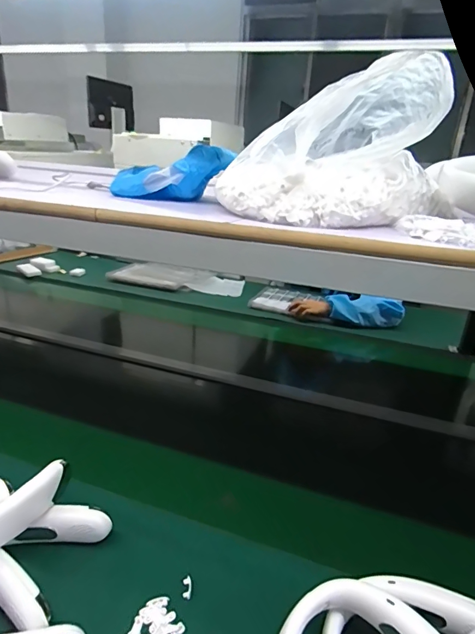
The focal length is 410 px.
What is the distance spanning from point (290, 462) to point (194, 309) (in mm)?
996

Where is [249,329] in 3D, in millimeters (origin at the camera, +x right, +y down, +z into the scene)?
(50, 50, 1641)

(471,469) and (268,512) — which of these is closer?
(268,512)

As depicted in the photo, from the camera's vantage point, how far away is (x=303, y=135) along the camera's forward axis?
471 millimetres

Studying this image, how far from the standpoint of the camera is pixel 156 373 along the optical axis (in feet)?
7.396

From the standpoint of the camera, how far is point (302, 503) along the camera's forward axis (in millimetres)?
656

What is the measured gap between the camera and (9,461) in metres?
0.719

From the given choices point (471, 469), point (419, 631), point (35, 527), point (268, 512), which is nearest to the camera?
point (419, 631)

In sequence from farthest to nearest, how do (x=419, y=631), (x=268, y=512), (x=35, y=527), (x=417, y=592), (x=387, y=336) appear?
(x=387, y=336)
(x=268, y=512)
(x=35, y=527)
(x=417, y=592)
(x=419, y=631)

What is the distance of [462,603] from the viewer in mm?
486

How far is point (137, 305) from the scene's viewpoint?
180.0 cm

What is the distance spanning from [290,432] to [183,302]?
3.157 feet

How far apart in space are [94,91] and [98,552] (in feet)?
8.748

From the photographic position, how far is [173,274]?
1824 mm

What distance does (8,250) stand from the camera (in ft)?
6.732

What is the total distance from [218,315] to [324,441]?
98.4 centimetres

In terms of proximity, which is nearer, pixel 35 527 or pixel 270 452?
pixel 35 527

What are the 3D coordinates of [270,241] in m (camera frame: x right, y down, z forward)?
(0.036, -0.083, 0.447)

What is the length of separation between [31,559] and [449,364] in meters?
1.251

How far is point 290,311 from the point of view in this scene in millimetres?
1545

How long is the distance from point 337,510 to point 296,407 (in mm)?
1606

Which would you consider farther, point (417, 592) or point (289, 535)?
point (289, 535)

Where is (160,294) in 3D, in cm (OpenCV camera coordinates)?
(-33.7, -9.9, 176.6)
